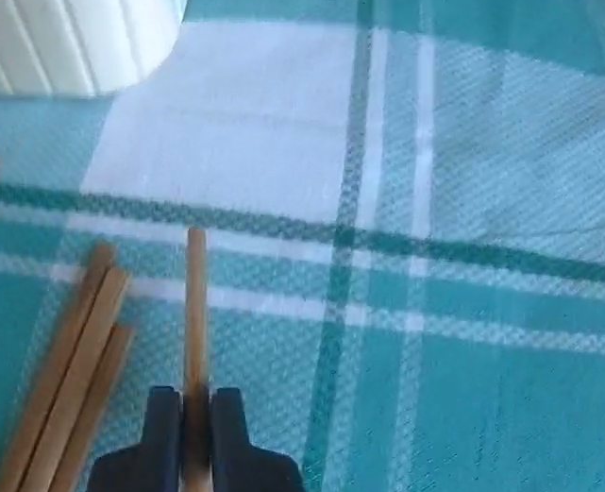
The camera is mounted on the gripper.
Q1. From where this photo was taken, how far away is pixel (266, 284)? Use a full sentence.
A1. Pixel (266, 284) has a depth from the camera of 15.4 cm.

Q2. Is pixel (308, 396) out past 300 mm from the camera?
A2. no

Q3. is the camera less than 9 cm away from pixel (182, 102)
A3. no

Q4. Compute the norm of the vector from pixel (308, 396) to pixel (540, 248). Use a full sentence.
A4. The actual distance between pixel (308, 396) and pixel (540, 248) is close to 8.2 cm.

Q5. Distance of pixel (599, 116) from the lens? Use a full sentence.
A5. Pixel (599, 116) appears at a camera distance of 18.8 cm.

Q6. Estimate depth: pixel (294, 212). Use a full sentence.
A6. In this image, the depth of pixel (294, 212) is roughly 16.4 cm.

